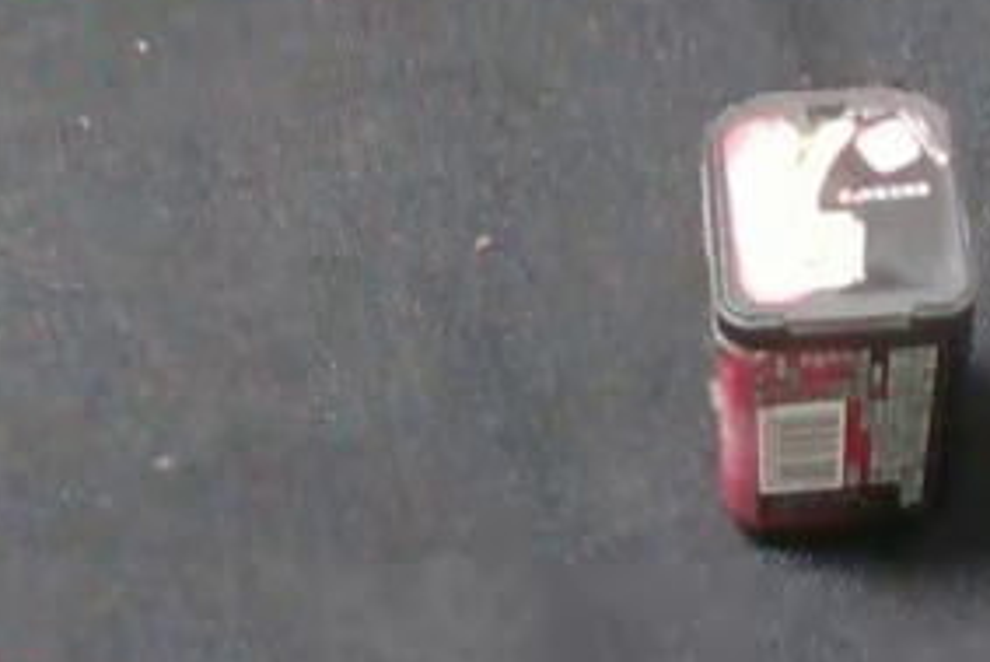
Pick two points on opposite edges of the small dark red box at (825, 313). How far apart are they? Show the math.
Actual size ≈ 4.2 cm
Endpoints: (710, 320), (975, 304)
Apparent size = sqrt((975 - 710)^2 + (320 - 304)^2) = 265 px
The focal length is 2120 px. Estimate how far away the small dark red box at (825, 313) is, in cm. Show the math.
Depth = focal length * actual size / apparent size = 2120 * 4.2 / 265 = 33.6 cm
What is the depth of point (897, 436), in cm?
36.7
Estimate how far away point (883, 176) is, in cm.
34.8
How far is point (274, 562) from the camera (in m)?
0.397
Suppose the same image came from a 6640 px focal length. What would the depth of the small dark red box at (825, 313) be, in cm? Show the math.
Depth = focal length * actual size / apparent size = 6640 * 4.2 / 265 = 105.2 cm
